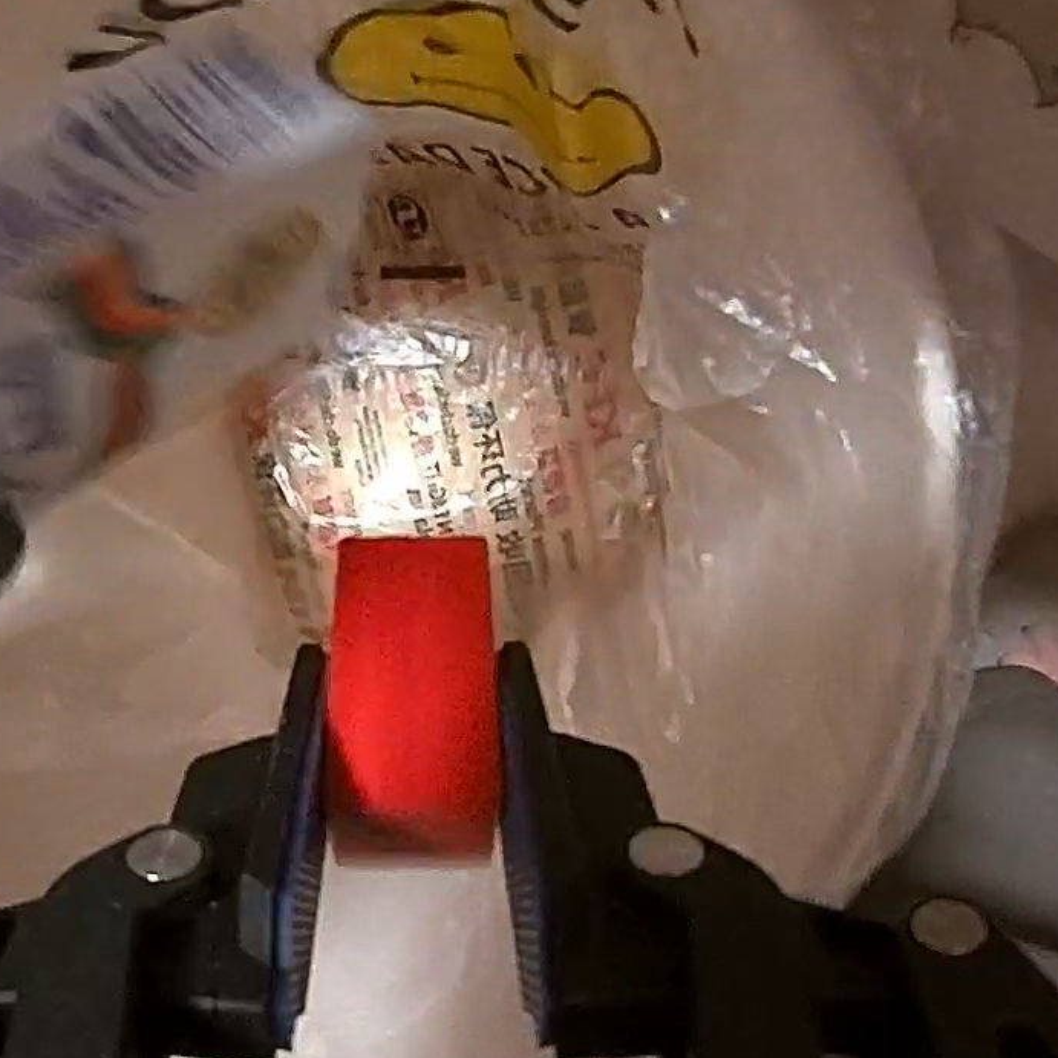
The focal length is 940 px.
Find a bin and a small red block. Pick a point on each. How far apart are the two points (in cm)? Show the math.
Bin: at (878, 212), depth ≈ 10.9 cm
Small red block: at (414, 672), depth ≈ 11.0 cm
Gap across the image ≈ 8.4 cm
Depth gap = 11.0 - 10.9 = 0.1 cm
Total distance = sqrt(gap across the image^2 + depth gap^2) = sqrt(8.4^2 + 0.1^2) = 8.4 cm
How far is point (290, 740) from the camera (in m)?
0.099
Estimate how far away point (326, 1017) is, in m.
0.179
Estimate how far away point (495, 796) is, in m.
0.102
